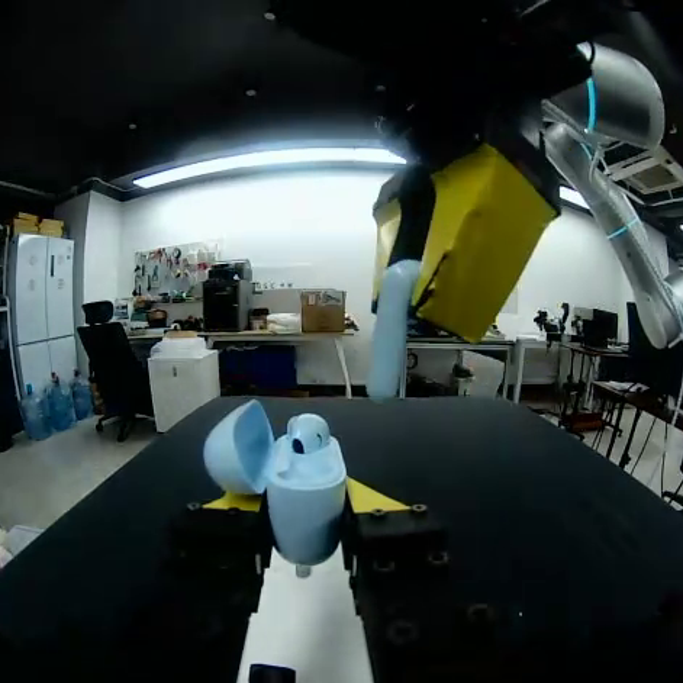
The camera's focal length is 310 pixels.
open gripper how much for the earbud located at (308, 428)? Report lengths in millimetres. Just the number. 15
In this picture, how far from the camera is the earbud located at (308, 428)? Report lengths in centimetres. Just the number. 10
